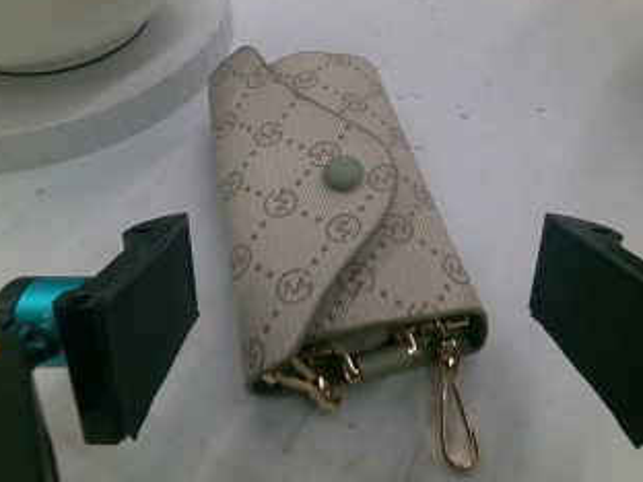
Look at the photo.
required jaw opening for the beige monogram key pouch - 6 cm
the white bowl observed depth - 13 cm
